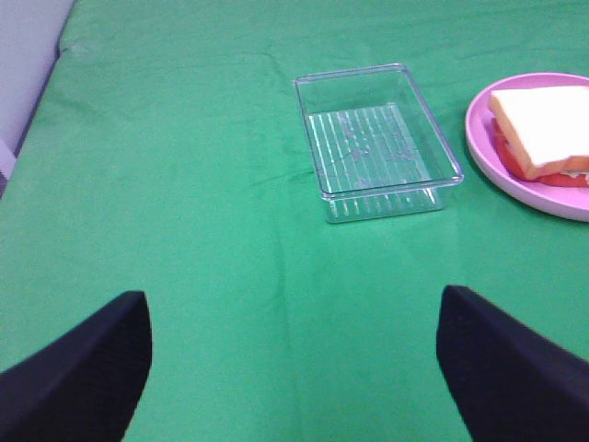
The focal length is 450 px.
what is distance of the point at [149, 78] to the camera
In centimeters, please.
Answer:
roughly 62.8 centimeters
Give a pixel on a sandwich, and its distance along the optical axis in centimeters.
Answer:
[543, 133], 45.1 centimeters
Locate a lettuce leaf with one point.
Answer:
not in this picture
Any tray in view?
Answer:
yes
Given the point at [562, 381] and the point at [250, 286], return the one closer to the camera.
Answer:
the point at [562, 381]
